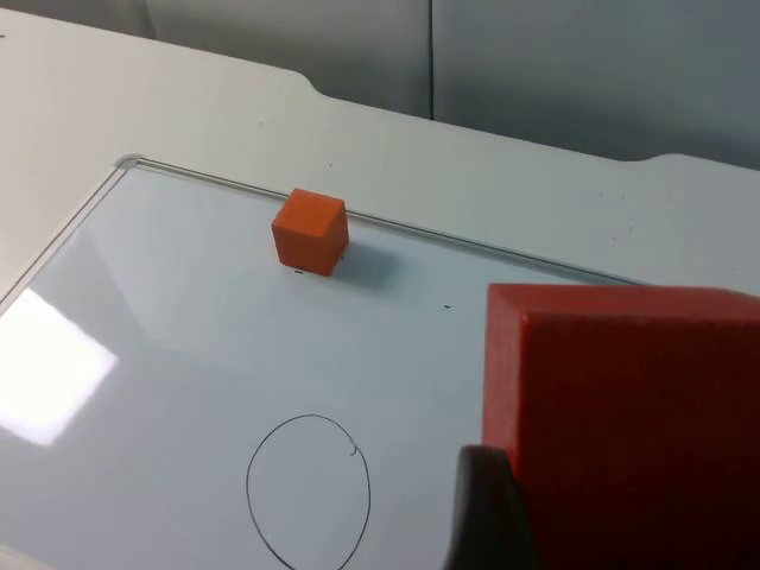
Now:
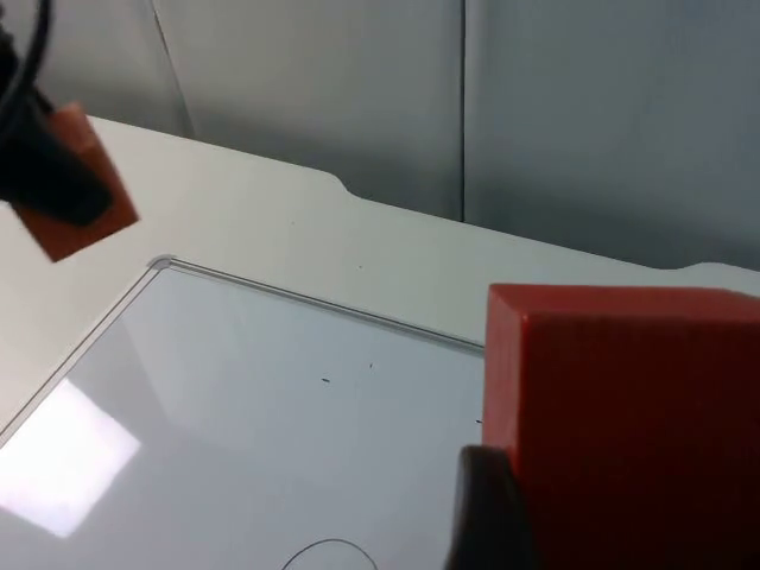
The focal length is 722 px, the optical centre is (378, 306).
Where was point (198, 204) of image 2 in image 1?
[164, 106]
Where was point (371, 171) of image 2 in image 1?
[339, 70]
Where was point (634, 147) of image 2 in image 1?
[603, 36]
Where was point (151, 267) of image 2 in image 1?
[118, 167]
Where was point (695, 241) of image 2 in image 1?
[662, 133]
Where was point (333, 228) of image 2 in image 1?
[302, 128]
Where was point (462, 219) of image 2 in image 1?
[431, 115]
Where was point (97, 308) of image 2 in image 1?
[66, 210]
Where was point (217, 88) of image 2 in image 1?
out of view
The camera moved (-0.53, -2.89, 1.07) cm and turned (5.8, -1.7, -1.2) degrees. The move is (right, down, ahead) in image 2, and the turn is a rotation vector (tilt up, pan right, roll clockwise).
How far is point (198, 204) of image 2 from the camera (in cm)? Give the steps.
Match in image 1: (164, 106)
Lens distortion: small
Corrected for the turn = (164, 106) rotated by (-5.8, 1.7, 1.2) degrees = (195, 180)
Shift in y = 180 − 204 = -24 px
Pixels from centre = 180 − 306 = -126 px
Depth = (focal length × move down − pixels from centre × move ahead) / shift = (722 × (-2.89) − (-126) × 1.07) / (-24) = (-2086.58 − (-134.82)) / (-24) = -1951.76 / (-24) = 81.3 cm
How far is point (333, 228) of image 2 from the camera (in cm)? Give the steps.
Match in image 1: (302, 128)
Lens distortion: small
Corrected for the turn = (302, 128) rotated by (-5.8, 1.7, 1.2) degrees = (328, 203)
Shift in y = 203 − 228 = -25 px
Pixels from centre = 203 − 306 = -103 px
Depth = (focal length × move down − pixels from centre × move ahead) / shift = (722 × (-2.89) − (-103) × 1.07) / (-25) = (-2086.58 − (-110.21)) / (-25) = -1976.37 / (-25) = 79.1 cm
